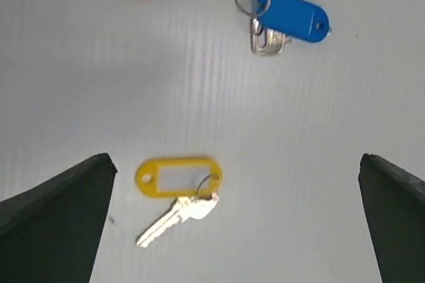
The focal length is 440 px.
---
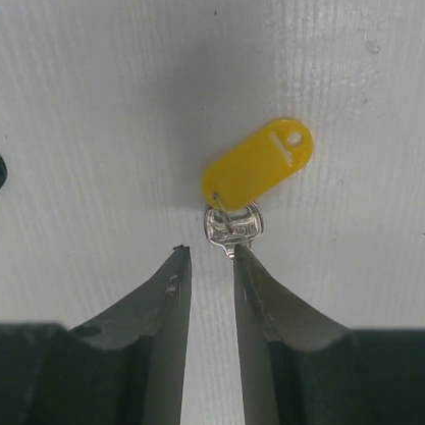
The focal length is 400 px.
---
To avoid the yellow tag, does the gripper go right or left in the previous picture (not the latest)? right
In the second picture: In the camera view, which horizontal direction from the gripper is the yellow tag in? right
